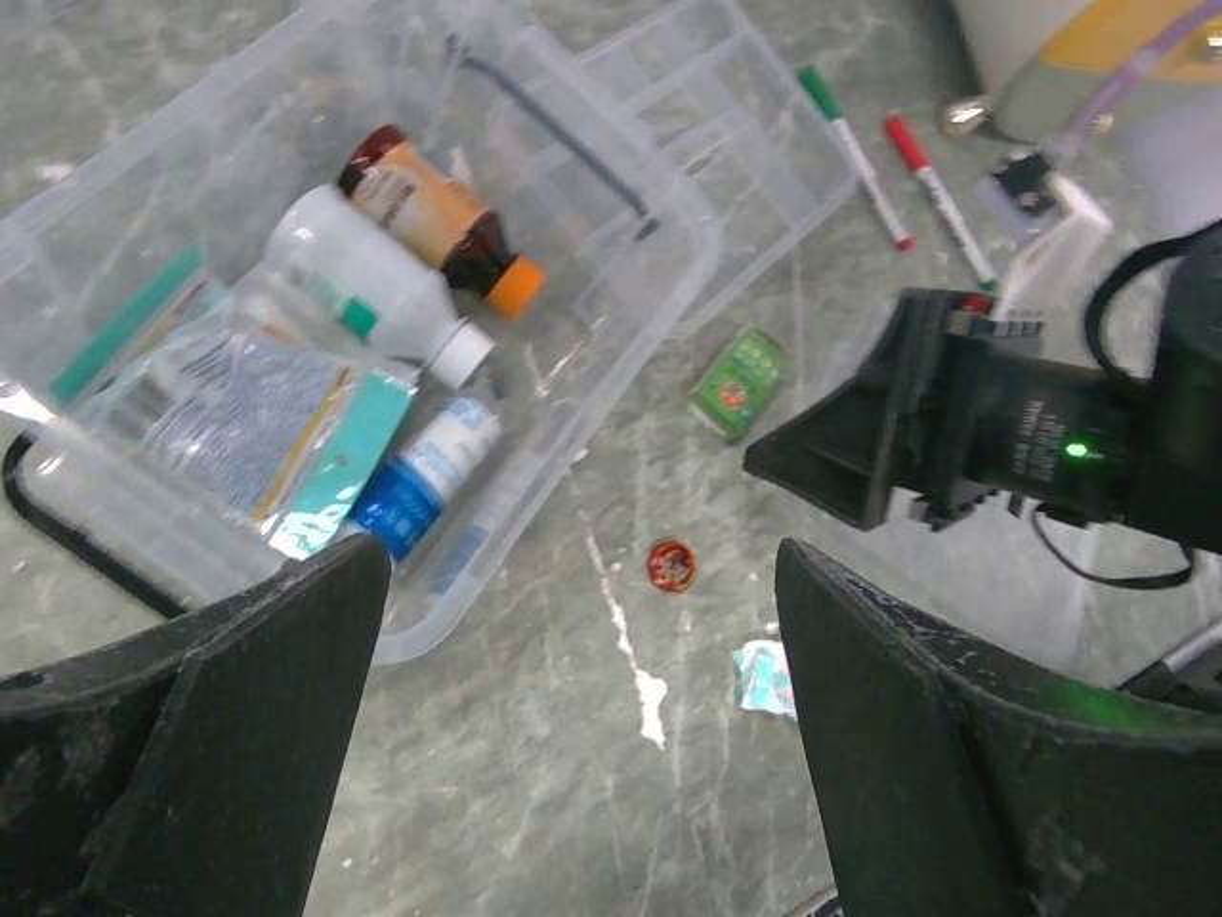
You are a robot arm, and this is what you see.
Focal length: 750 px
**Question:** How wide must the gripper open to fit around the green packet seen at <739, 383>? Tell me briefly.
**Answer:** I'd put it at 36 mm.

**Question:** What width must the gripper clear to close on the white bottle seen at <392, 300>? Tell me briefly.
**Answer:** Around 42 mm across.

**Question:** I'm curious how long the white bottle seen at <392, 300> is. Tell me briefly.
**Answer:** 100 mm, roughly.

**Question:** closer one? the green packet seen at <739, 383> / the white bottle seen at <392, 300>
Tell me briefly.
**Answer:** The white bottle is nearer the lens.

